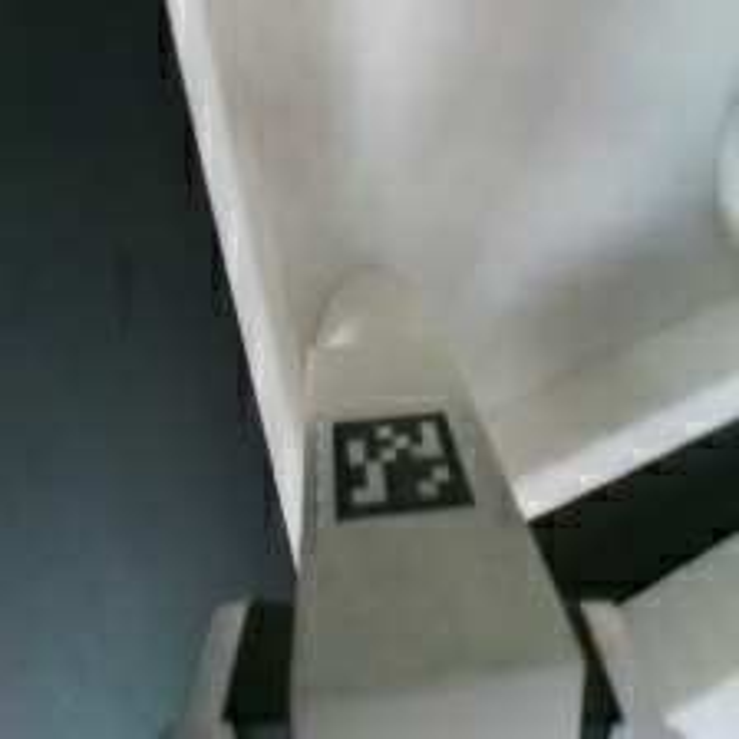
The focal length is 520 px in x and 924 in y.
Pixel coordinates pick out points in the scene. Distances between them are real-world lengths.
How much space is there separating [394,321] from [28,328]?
10.5 cm

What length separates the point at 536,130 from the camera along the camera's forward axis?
143mm

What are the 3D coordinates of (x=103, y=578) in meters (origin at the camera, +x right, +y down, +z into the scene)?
(-0.086, 0.038, 0.166)

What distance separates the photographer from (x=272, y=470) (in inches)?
6.33

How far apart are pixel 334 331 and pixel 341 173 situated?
25mm

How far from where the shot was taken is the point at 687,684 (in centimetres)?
14.6

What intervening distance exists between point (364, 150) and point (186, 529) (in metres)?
0.09

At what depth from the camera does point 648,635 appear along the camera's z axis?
15.9 cm

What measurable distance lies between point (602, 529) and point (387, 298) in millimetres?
83

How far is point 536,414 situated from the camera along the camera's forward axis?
0.498 feet

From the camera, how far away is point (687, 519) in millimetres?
167

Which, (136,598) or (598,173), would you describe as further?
(136,598)

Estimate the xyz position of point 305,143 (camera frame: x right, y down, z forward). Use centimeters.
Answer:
(-1.9, -3.4, 14.1)

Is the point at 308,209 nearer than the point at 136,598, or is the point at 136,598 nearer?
the point at 308,209

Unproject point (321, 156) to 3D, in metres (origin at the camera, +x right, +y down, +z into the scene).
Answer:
(-0.014, -0.032, 0.142)

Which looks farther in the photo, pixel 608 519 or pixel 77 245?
pixel 608 519

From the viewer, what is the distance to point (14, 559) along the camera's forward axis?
0.16 metres

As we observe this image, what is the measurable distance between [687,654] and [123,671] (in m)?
0.17

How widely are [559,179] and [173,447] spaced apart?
121 mm

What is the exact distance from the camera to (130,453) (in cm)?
15.8

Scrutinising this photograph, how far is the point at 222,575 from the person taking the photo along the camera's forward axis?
16.7cm
